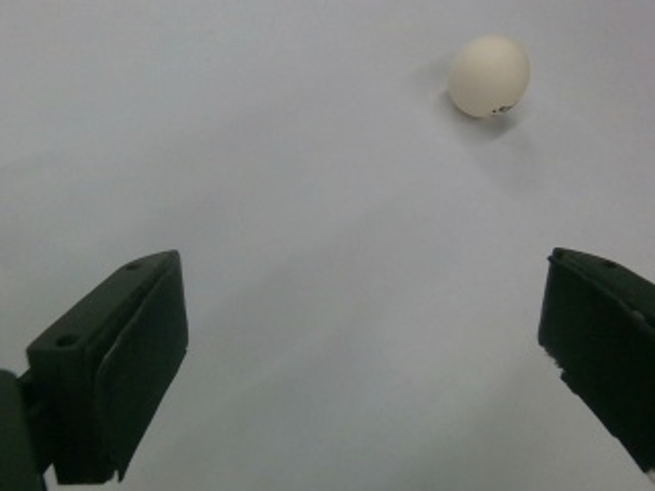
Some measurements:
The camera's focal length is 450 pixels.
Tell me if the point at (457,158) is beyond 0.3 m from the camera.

Nope.

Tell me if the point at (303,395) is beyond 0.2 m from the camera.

Nope.

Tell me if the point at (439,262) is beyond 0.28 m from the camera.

Nope.

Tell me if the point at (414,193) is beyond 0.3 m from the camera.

Nope.

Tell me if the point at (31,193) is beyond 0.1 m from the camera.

Yep.

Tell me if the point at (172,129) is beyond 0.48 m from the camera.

Nope.

